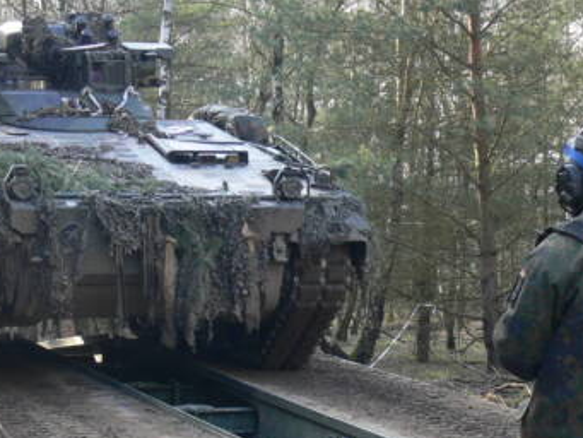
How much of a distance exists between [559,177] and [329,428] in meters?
4.33

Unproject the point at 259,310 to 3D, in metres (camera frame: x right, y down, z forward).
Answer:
(-0.21, 0.59, 9.76)

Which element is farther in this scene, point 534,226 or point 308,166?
point 534,226

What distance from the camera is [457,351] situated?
69.9ft

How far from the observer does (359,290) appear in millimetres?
10706

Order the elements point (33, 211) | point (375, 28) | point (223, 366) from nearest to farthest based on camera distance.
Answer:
point (33, 211), point (223, 366), point (375, 28)

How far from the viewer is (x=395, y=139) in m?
18.2

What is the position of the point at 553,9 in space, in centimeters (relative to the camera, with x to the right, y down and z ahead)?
(307, -246, 1762)

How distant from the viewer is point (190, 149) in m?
10.4

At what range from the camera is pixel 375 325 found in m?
19.1

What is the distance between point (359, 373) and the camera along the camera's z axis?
425 inches

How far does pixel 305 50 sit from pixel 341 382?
7.98 meters

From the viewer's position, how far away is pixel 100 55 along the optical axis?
39.1 ft

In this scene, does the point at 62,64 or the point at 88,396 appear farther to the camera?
the point at 62,64

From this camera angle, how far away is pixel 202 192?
9.64 metres

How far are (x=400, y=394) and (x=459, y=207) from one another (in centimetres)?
794

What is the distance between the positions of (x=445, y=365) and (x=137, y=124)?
28.7 feet

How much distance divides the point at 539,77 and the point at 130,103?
7177mm

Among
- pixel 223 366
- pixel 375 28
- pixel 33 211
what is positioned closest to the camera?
pixel 33 211

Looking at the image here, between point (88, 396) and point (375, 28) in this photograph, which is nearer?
point (88, 396)

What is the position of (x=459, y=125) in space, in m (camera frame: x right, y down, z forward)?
(1.91, -1.06, 17.11)

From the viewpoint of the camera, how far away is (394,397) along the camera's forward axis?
968 cm

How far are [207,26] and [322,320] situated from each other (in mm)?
17522
